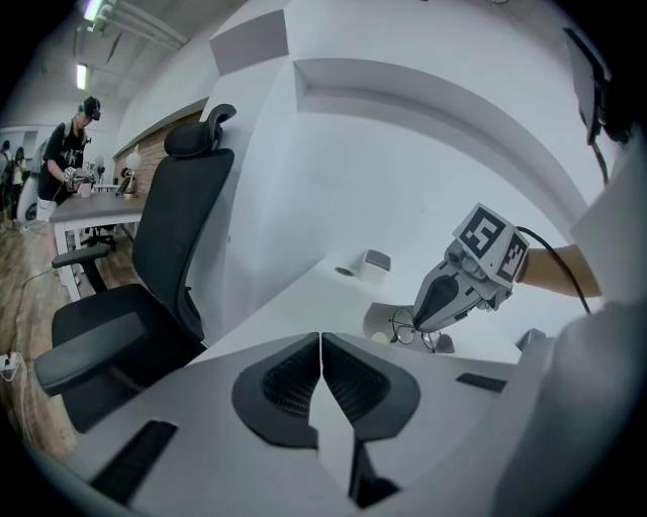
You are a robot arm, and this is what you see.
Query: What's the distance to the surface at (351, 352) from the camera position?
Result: About 76 millimeters.
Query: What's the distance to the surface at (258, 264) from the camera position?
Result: About 689 millimeters.
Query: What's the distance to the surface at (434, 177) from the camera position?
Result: About 428 millimeters.
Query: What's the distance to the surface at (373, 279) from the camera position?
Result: About 446 millimeters.
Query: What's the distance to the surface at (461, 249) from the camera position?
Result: About 169 millimeters.
